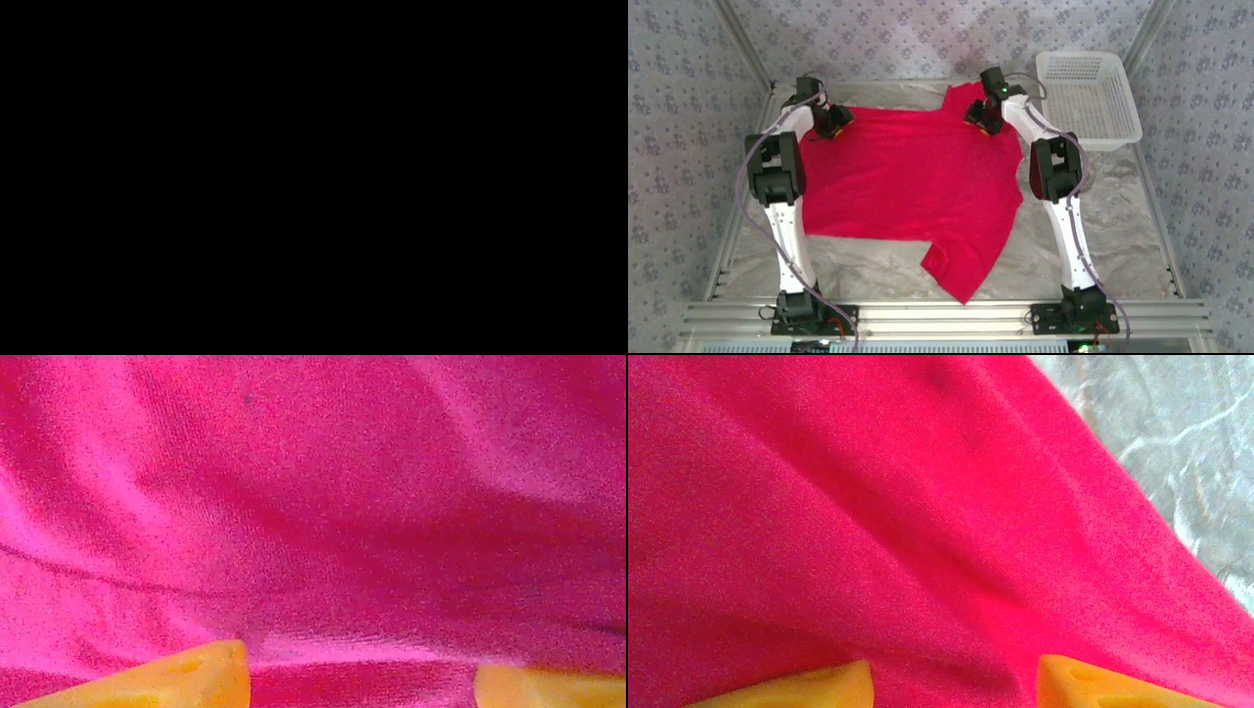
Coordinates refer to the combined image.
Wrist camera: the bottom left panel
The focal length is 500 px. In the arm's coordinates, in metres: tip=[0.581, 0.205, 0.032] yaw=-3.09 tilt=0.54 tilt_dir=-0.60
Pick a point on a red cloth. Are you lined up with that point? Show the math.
Red cloth: at (361, 421)
Going straight down, the gripper lands at: (368, 661)
Gap right in the picture ~ 0.000 m
Gap up in the picture ~ 0.045 m
Picture right, in the arm's axes = (cos(yaw), sin(yaw)) = (cos(-3.09), sin(-3.09)) = (-0.999, -0.052)
Picture up, in the arm's axes = (-sin(yaw), cos(yaw)) = (0.052, -0.999)
Move = gap right * picture right + gap up * picture up = 0.000 * (-0.999, -0.052) + 0.045 * (0.052, -0.999) = (0.002, -0.045) m
New position = tip + move = (0.581, 0.205) + (0.002, -0.045) = (0.583, 0.160) m
Length of the move = sqrt(0.002**2 + (-0.045)**2) = 0.045 m
Lined up (within 0.02 m)? 0.045 >= 0.02, so no
